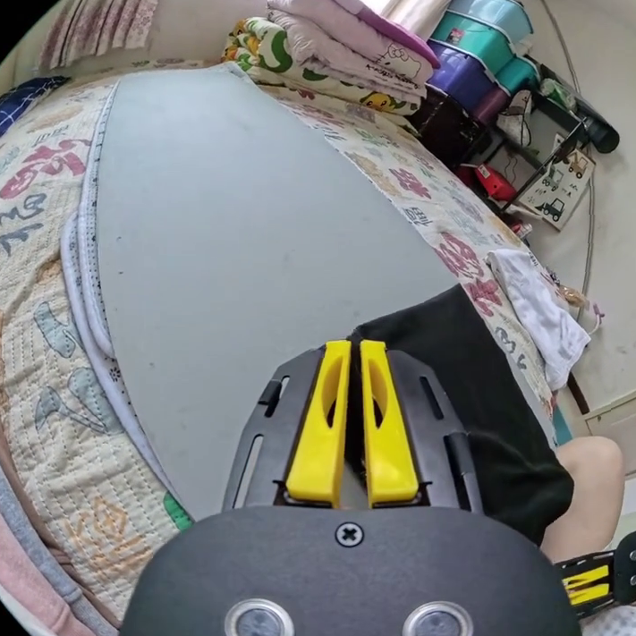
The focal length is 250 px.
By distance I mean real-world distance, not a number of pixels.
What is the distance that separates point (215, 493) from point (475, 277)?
2.060ft

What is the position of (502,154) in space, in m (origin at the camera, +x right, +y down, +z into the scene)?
(1.689, -1.644, 1.700)

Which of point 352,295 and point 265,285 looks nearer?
point 265,285

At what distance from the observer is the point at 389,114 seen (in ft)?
3.856

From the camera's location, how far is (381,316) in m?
0.302

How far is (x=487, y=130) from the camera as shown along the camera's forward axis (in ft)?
4.881

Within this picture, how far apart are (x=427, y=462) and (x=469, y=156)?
2608mm

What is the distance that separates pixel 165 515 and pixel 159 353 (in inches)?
5.13

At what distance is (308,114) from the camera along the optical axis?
28.38 inches

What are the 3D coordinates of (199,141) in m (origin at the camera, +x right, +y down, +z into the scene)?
(-0.229, -0.324, 0.377)

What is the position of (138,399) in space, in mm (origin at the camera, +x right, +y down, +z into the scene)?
(-143, 59, 164)

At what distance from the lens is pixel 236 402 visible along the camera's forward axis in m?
0.193

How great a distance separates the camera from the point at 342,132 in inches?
27.96

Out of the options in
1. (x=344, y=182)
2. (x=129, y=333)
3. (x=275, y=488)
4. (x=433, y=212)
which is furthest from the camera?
(x=433, y=212)

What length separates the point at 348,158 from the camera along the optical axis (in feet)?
1.828

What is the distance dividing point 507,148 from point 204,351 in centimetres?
288.5

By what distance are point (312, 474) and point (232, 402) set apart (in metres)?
0.146

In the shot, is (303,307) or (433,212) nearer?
(303,307)

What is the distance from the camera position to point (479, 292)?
0.507 metres

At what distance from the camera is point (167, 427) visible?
0.162 meters

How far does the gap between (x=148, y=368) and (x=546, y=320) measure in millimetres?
844

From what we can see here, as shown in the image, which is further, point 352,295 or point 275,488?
point 352,295

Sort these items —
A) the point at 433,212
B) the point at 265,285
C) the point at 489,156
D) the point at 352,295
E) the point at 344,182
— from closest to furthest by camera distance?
the point at 265,285 → the point at 352,295 → the point at 344,182 → the point at 433,212 → the point at 489,156
